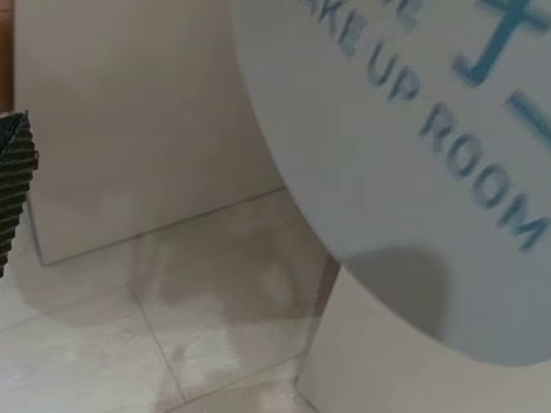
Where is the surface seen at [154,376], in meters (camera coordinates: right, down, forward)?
(-0.158, 0.220, 0.981)

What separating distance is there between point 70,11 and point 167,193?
0.363 metres

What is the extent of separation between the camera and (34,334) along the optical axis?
100.8cm

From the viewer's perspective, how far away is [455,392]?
2.349ft

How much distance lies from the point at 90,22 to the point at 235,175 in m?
0.386

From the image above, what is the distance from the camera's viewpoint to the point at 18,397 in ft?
3.125

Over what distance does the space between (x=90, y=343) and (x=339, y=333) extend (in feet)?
1.182

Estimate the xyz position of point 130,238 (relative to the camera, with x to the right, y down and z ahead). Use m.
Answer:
(-0.215, 0.047, 1.110)

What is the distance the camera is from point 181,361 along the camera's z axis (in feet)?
3.264

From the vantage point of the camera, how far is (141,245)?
1107 mm

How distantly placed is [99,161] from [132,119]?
0.243 ft

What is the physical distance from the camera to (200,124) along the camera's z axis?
99.2 cm

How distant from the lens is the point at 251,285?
1.074 meters

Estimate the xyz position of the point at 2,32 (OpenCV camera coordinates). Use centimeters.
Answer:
(-28.1, -18.0, 76.2)

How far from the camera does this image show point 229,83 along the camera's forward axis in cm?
95.6

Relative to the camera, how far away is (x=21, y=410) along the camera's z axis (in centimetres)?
94.2
